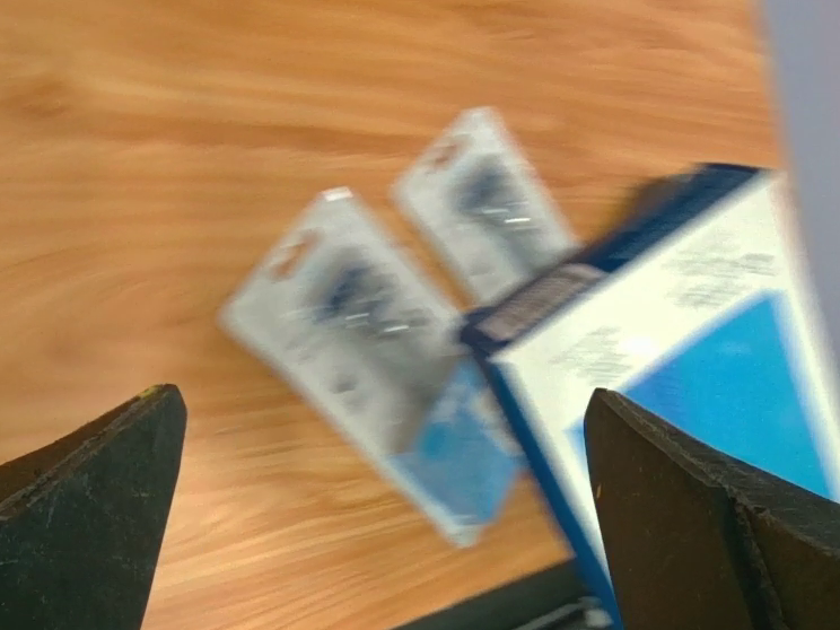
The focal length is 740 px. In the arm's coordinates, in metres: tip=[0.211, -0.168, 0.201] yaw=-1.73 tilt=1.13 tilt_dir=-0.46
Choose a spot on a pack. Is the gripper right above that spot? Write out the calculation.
Pack: at (692, 343)
Going straight down, the gripper lands at: (135, 423)
Error right in the picture ≈ 0.148 m
Error up in the picture ≈ 0.029 m
Picture right, in the arm's axes = (cos(yaw), sin(yaw)) = (cos(-1.73), sin(-1.73)) = (-0.159, -0.987)
Picture up, in the arm's axes = (-sin(yaw), cos(yaw)) = (0.987, -0.159)
Move = error right * picture right + error up * picture up = 0.148 * (-0.159, -0.987) + 0.029 * (0.987, -0.159) = (0.005, -0.151) m
Target = tip + move = (0.211, -0.168) + (0.005, -0.151) = (0.216, -0.319) m
Length of the move = sqrt(0.005^2 + (-0.151)^2) = 0.151 m
Lined up (within 0.02 m)? 0.151 >= 0.02, so no
